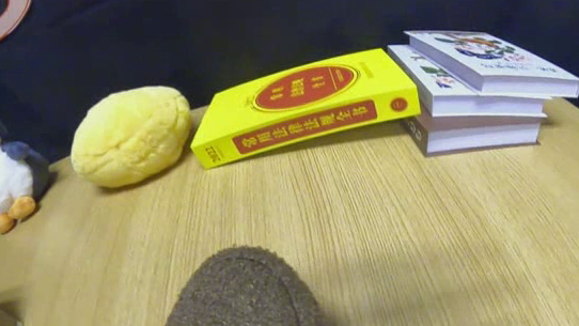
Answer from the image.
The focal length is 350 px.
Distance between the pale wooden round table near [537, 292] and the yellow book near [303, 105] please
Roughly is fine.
0.31 meters.
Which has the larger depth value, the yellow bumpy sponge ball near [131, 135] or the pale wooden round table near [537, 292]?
The yellow bumpy sponge ball.
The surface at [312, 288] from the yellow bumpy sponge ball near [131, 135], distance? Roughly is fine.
0.29 meters.
